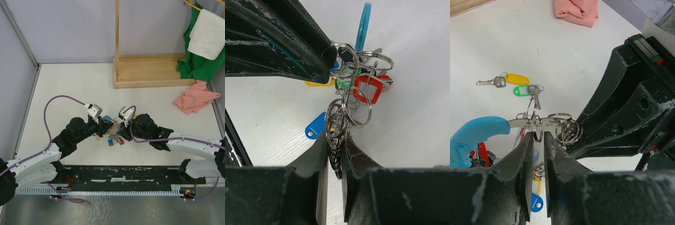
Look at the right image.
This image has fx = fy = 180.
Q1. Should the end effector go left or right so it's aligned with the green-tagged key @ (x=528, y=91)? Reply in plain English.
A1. Aligning the TCP with the green-tagged key @ (x=528, y=91) requires a shift to the left.

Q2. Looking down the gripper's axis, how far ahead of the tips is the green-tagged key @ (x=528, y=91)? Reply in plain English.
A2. Looking down the gripper's axis, the fingertips are behind the green-tagged key @ (x=528, y=91) by 0.172 meters.

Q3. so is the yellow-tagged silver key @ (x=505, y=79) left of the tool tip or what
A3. Yes.

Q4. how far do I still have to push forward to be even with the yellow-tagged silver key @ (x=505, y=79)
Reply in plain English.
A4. The gripper's remaining advance to be level with the yellow-tagged silver key @ (x=505, y=79) is 0.189 meters.

